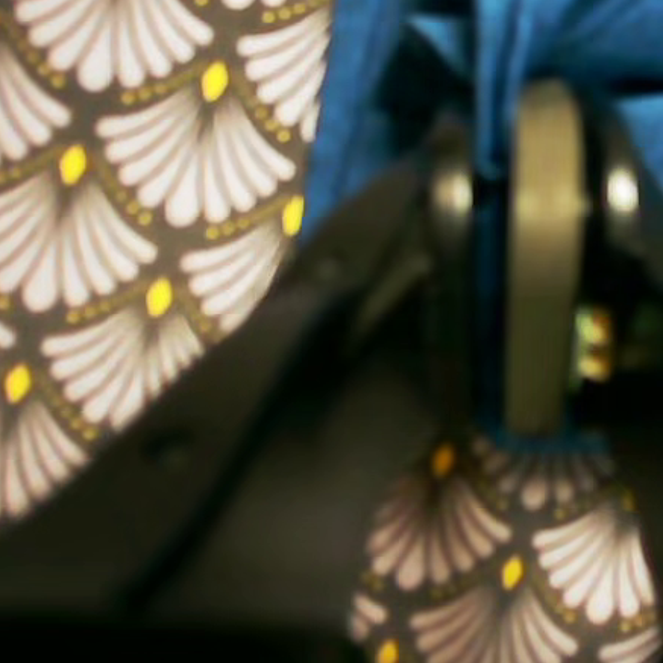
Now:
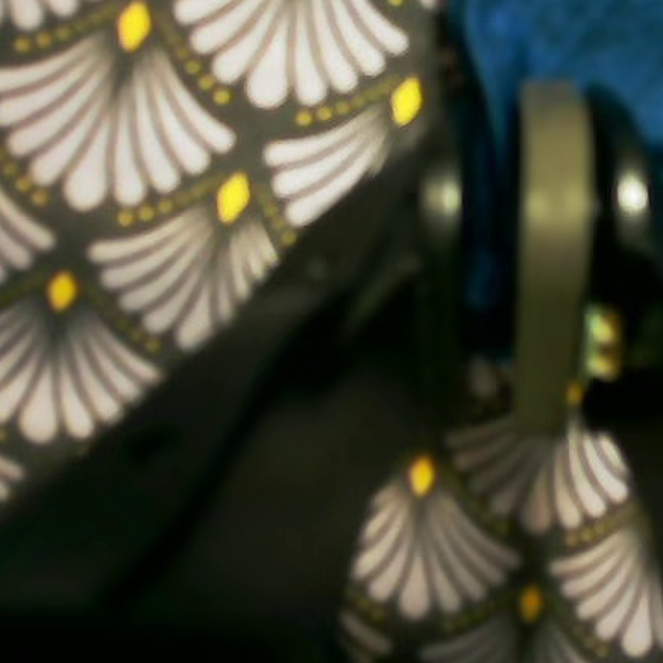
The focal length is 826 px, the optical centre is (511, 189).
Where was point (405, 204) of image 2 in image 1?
on the gripper
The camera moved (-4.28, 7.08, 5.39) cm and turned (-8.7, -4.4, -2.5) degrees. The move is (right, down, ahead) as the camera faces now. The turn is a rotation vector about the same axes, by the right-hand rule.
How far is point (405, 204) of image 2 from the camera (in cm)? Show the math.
Match in image 1: it moves with the camera, so can't triangulate
Depth by eye ≈ 9.4 cm
